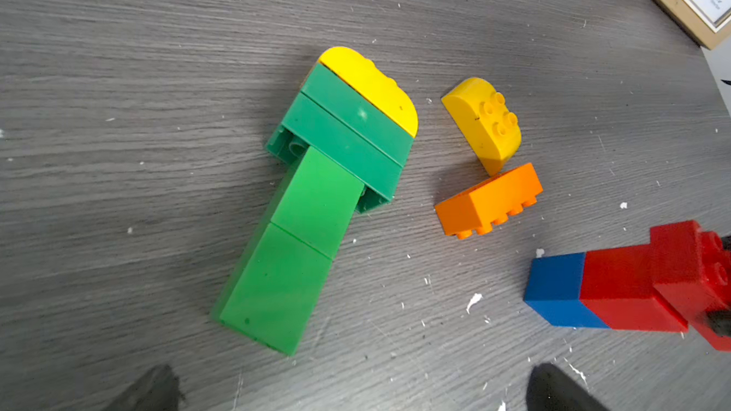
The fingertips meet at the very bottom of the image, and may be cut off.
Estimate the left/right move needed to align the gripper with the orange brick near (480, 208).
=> 7.4 centimeters to the right.
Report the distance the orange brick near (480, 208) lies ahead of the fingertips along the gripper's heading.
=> 11.2 centimeters.
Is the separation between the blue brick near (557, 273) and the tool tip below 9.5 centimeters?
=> No.
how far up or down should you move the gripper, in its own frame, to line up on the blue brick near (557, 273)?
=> 6.7 centimeters down.
